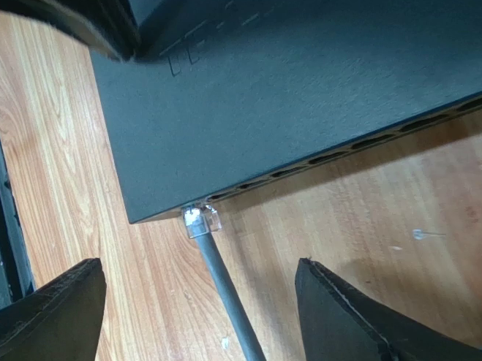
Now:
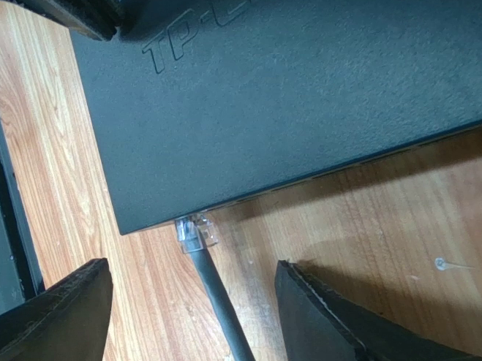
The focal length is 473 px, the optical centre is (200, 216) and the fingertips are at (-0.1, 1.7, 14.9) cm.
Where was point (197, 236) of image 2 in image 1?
[203, 222]
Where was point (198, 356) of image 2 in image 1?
[196, 341]
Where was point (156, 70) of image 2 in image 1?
[173, 73]
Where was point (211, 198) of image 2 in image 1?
[222, 181]
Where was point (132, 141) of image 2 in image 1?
[146, 136]
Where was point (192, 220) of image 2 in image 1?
[198, 207]
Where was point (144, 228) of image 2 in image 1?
[152, 216]
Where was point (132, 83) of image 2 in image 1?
[148, 85]
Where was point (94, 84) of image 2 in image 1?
[110, 87]
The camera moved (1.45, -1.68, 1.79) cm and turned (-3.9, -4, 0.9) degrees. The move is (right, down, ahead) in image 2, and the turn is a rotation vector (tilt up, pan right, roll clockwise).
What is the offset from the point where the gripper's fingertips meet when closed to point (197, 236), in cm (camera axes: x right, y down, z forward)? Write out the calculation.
Same point in image 1: (203, 222)
Lens distortion: small
With the camera's turn undone = (203, 222) rotated by (3.9, 4, -0.9) degrees = (236, 189)
Parallax in y = 189 - 236 = -47 px
Pixels from centre = 189 - 216 = -27 px
Depth = (focal length × move down - pixels from centre × move ahead) / parallax = (473 × (-1.68) - (-27) × 1.79) / (-47) = (-794.64 - (-48.33)) / (-47) = -746.31 / (-47) = 15.9 cm
Right of the camera = (x - centre x) × depth / focal length = (197 - 200) × 15.9 / 473 = -0.1 cm
Down from the camera = (y - centre y) × depth / focal length = (236 - 216) × 15.9 / 473 = 0.7 cm
Offset = (right, down, depth) - fingertips = (-0.1, 0.7, 15.9) - (-0.1, 1.7, 14.9) = (0.0, -1.0, 1.0) cm
Between the fingers? maybe
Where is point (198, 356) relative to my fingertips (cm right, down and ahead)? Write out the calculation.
Same point in image 1: (196, 341)
Lens distortion: small
With the camera's turn undone = (196, 341) rotated by (3.9, 4, -0.9) degrees = (231, 307)
Parallax in y = 307 - 356 = -49 px
Pixels from centre = 307 - 216 = 91 px
Depth = (focal length × move down - pixels from centre × move ahead) / parallax = (473 × (-1.68) - 91 × 1.79) / (-49) = (-794.64 - 162.89) / (-49) = -957.53 / (-49) = 19.5 cm
Right of the camera = (x - centre x) × depth / focal length = (198 - 200) × 19.5 / 473 = -0.1 cm
Down from the camera = (y - centre y) × depth / focal length = (356 - 216) × 19.5 / 473 = 5.8 cm
Offset = (right, down, depth) - fingertips = (-0.1, 5.8, 19.5) - (-0.1, 1.7, 14.9) = (0.0, 4.1, 4.6) cm
Between the fingers? no
